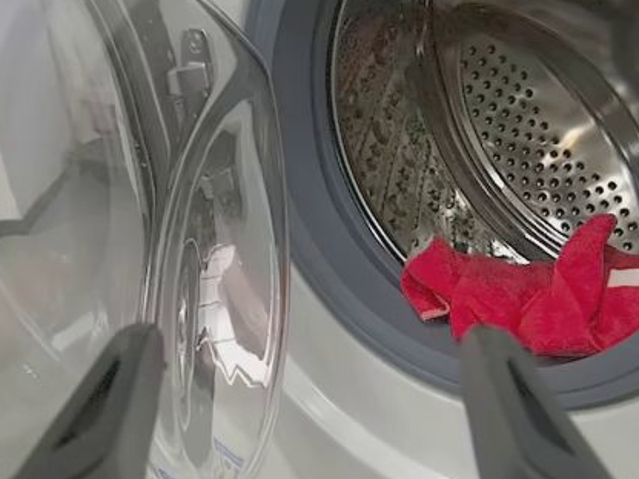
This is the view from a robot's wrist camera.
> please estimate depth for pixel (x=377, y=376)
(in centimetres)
51.5 centimetres.
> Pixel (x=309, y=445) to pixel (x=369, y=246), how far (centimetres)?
15.5 centimetres.
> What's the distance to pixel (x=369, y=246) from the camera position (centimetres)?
53.7 centimetres.
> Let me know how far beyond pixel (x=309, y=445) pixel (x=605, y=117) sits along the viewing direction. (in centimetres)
15.0 centimetres.
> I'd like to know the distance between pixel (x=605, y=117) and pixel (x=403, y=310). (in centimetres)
33.3 centimetres.
